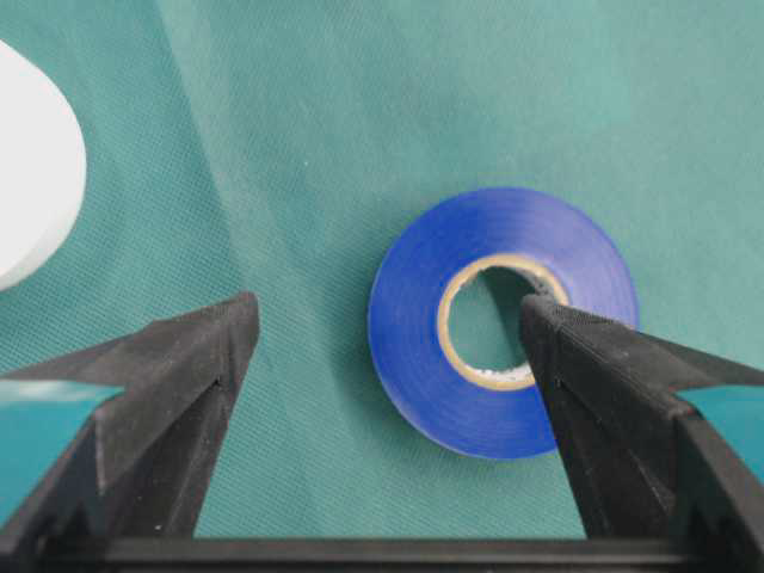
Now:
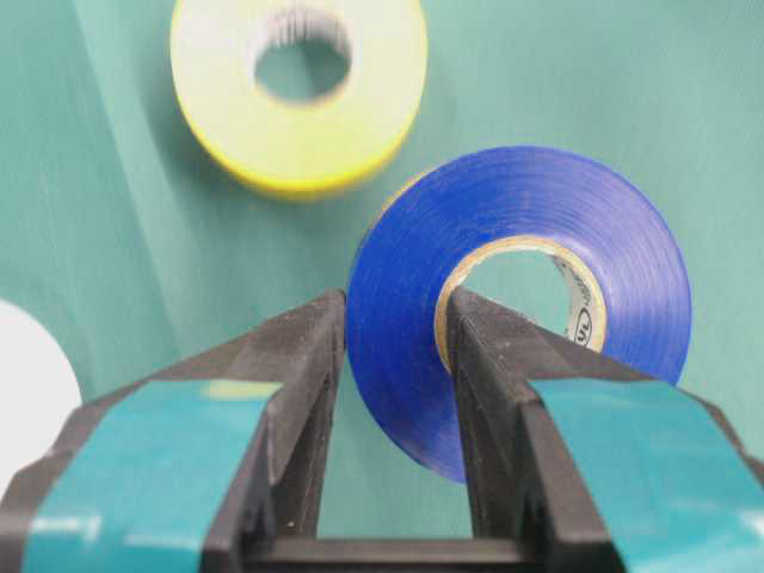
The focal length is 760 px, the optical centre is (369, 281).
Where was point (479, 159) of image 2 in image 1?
moved
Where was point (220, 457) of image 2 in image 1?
on the gripper
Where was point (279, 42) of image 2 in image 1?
out of view
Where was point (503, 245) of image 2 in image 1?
moved
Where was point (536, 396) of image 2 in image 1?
on the gripper
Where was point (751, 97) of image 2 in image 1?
out of view
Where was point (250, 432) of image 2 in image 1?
on the gripper
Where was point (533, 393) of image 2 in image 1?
on the gripper
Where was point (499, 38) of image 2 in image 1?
out of view
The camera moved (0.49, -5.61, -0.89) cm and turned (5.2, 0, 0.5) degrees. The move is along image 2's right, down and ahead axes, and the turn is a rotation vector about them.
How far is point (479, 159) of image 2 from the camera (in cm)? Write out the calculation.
Same point in image 1: it moved, so can't triangulate
Estimated depth ≈ 13.7 cm
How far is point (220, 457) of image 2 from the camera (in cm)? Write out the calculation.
Same point in image 1: it moves with the camera, so can't triangulate
Estimated depth ≈ 7.0 cm
